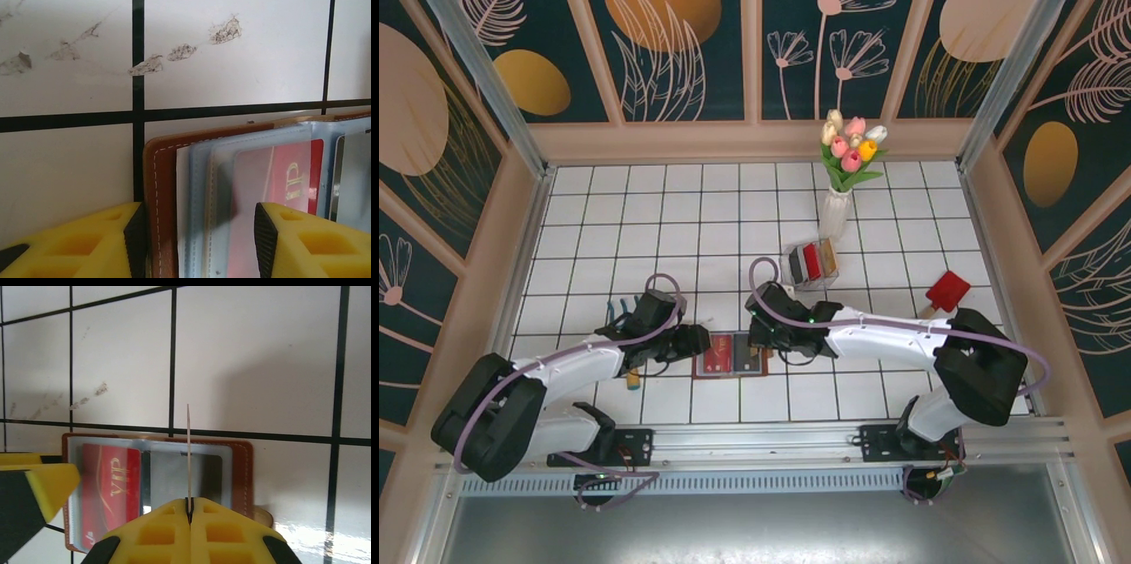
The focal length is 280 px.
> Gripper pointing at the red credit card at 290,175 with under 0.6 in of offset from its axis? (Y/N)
N
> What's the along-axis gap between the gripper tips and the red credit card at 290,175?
Roughly 0.9 in
